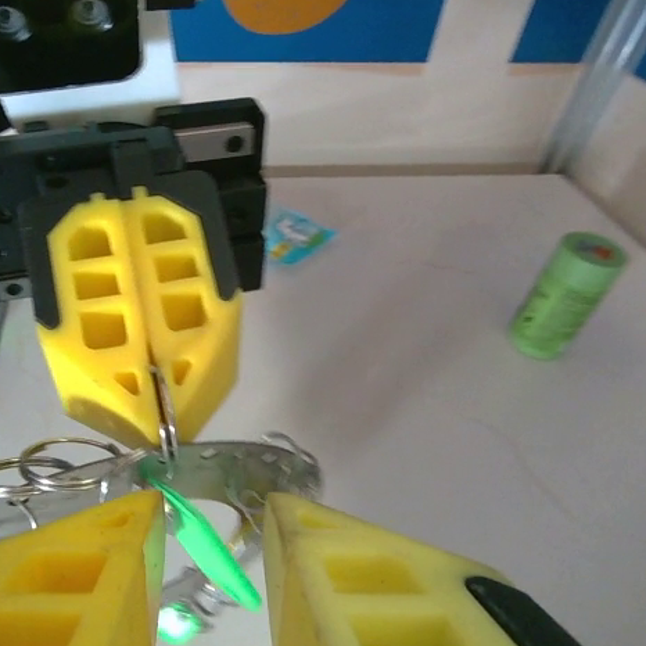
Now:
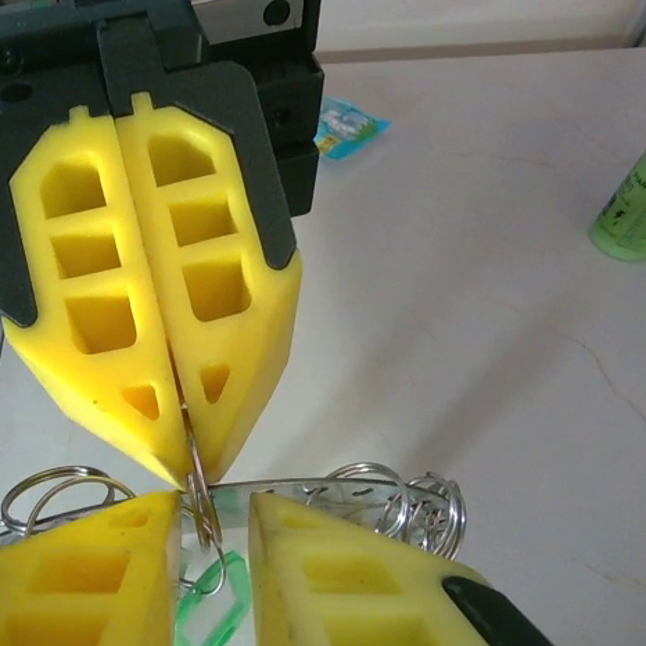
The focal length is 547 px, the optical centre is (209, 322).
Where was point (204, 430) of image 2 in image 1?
moved
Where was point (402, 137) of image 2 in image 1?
[346, 245]
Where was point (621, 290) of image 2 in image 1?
[533, 385]
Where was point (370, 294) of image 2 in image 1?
[317, 386]
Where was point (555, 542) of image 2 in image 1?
hidden
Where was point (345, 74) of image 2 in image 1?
[299, 188]
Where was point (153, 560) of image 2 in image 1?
on the gripper
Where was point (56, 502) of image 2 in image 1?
hidden
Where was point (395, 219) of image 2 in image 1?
[340, 318]
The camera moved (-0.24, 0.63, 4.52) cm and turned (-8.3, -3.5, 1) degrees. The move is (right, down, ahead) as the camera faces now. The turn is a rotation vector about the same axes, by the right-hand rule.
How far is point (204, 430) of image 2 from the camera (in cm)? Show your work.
Same point in image 1: it moved, so can't triangulate
Depth by eye ≈ 8.7 cm
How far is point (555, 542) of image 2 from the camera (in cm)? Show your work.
Same point in image 1: hidden, so can't triangulate
Depth by eye ≈ 29.7 cm
